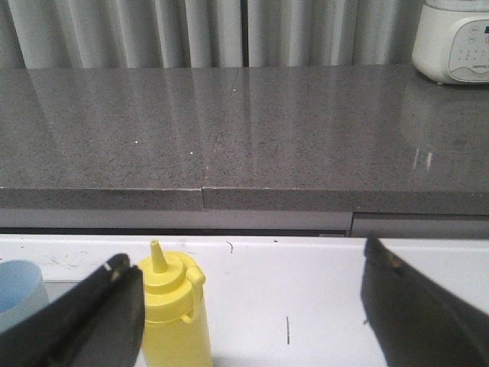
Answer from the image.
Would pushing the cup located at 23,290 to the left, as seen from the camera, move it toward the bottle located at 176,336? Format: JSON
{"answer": "no"}
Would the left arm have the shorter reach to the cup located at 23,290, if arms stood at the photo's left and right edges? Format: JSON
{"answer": "yes"}
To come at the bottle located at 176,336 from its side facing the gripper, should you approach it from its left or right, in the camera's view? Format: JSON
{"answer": "right"}
